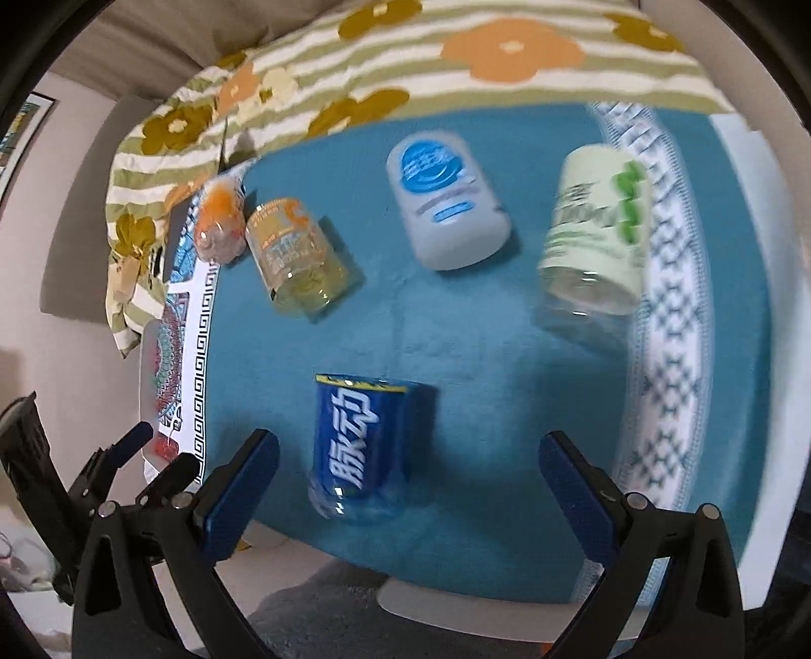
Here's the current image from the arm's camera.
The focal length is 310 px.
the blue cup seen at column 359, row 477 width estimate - 5.4 cm
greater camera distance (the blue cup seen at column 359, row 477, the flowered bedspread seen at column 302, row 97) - The flowered bedspread
